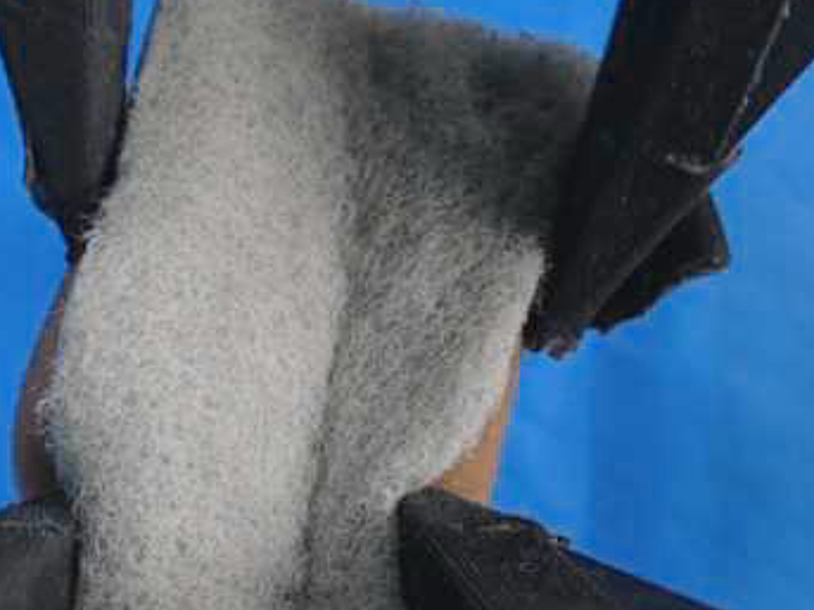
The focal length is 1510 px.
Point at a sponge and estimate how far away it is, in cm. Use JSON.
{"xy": [309, 271], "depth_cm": 15.3}
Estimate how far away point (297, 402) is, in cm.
14.9
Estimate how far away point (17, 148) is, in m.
0.34
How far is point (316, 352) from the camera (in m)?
0.15
